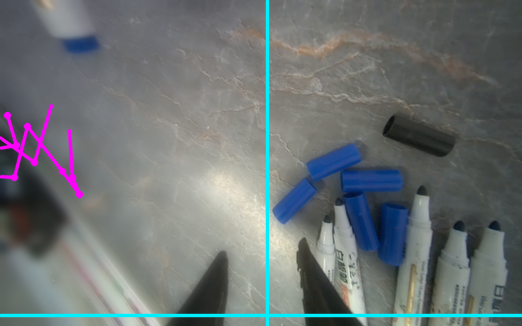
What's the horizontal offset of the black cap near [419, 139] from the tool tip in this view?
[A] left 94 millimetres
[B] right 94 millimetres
B
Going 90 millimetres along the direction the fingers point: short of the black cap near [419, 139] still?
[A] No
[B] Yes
A
